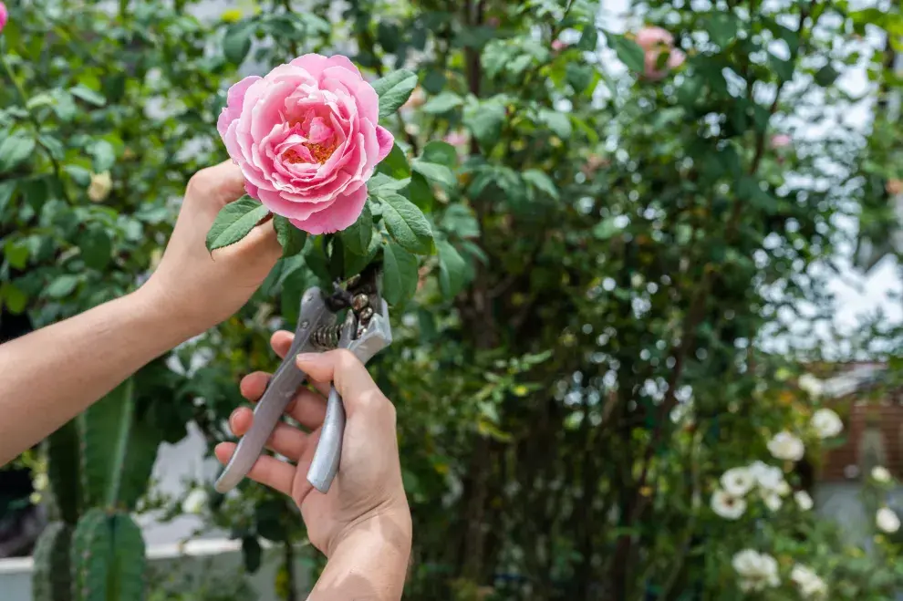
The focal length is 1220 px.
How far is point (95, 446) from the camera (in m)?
1.045
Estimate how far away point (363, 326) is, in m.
0.758
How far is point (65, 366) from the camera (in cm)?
78.9
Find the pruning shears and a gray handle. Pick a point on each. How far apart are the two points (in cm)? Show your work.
Pruning shears: at (289, 378), depth ≈ 79.5 cm
Gray handle: at (275, 396), depth ≈ 79.6 cm
Gap in the image plane ≈ 1.5 cm
Depth gap = 79.6 - 79.5 = 0.1 cm
Straight-line distance = sqrt(gap in the image plane^2 + depth gap^2) = sqrt(1.5^2 + 0.1^2) = 1.5 cm
